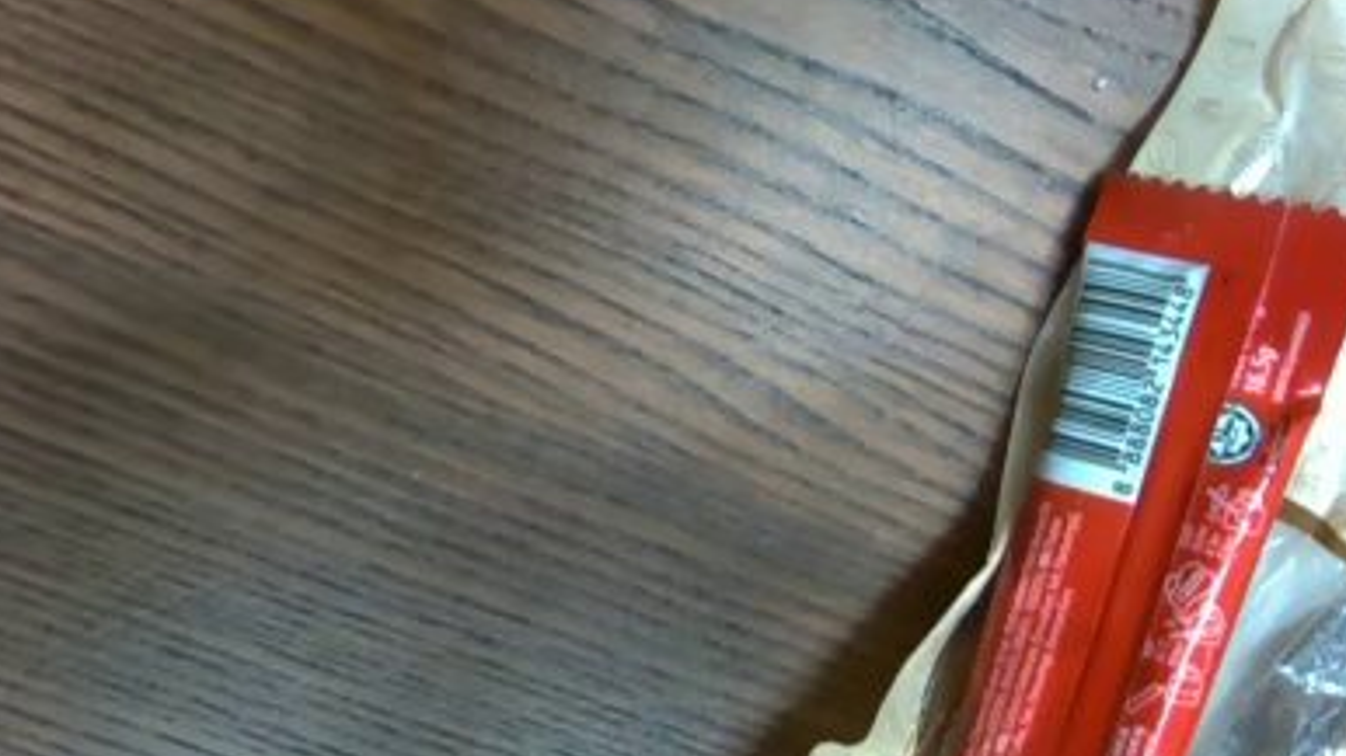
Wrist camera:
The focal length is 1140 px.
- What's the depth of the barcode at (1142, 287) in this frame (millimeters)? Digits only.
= 149
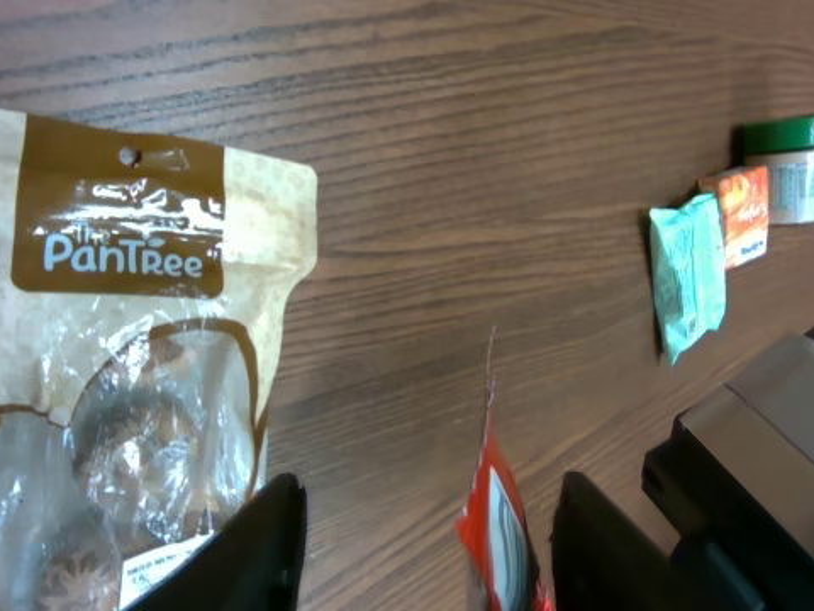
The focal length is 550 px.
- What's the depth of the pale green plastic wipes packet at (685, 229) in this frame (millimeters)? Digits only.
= 409
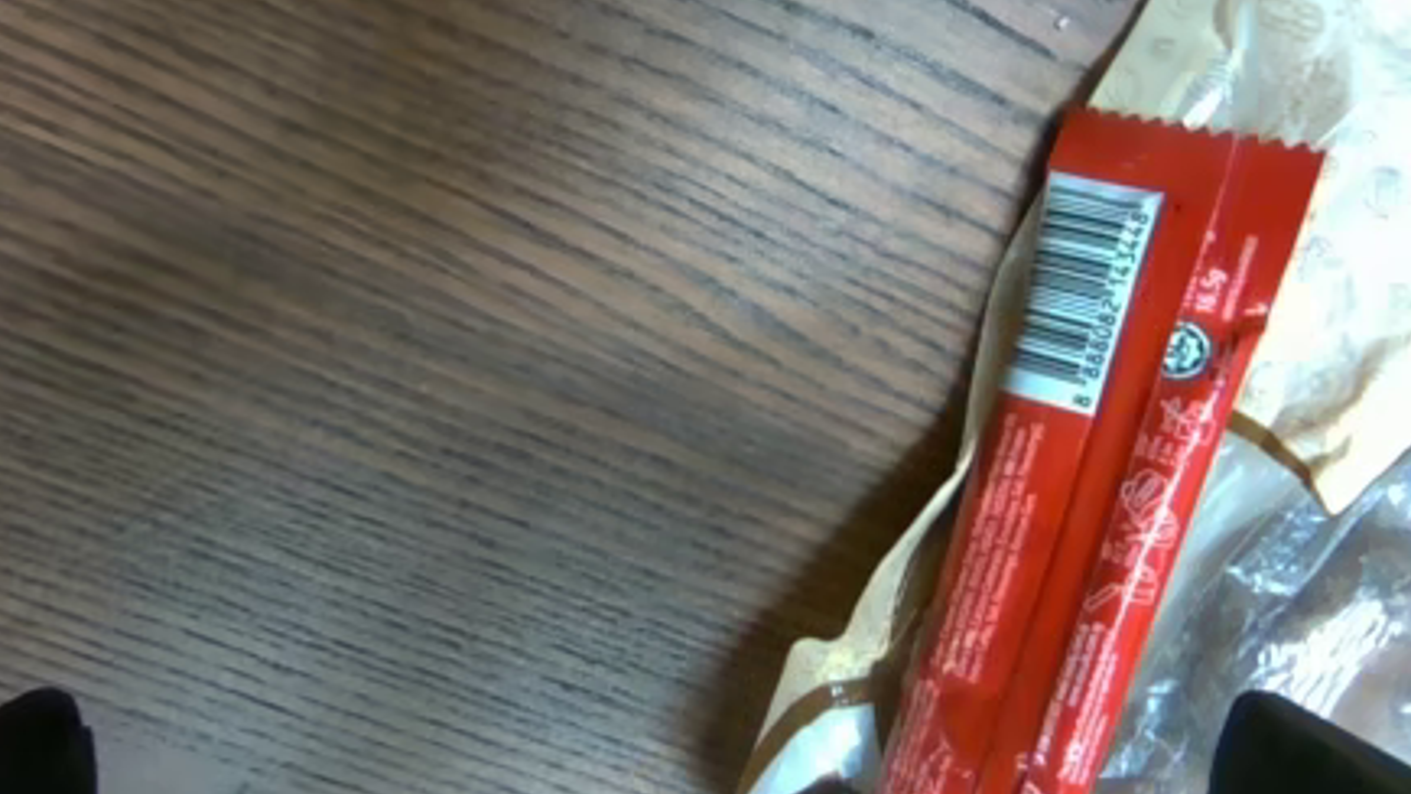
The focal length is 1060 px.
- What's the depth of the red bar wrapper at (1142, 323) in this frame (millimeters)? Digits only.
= 145
